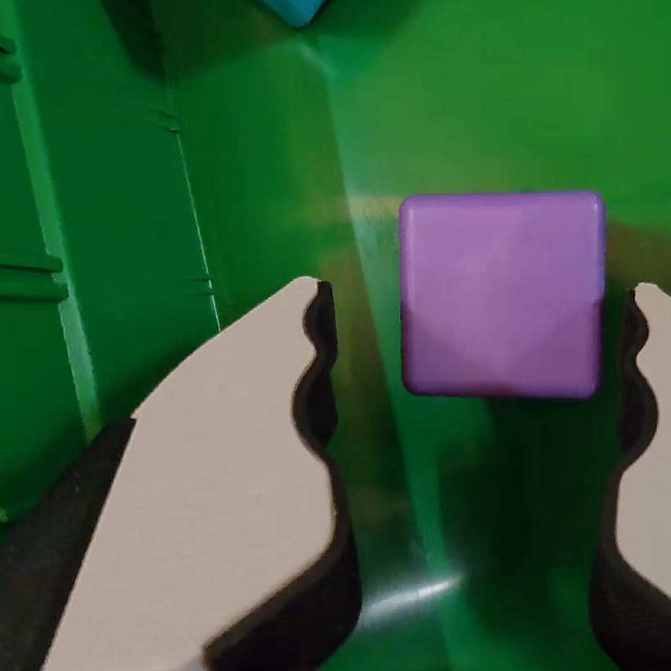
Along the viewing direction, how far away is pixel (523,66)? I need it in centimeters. 16.7
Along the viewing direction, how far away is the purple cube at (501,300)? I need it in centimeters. 12.8
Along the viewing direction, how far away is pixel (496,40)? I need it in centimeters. 16.9
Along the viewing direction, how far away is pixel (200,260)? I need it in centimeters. 19.7
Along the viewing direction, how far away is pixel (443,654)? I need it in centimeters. 17.9
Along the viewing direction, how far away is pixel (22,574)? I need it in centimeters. 8.0
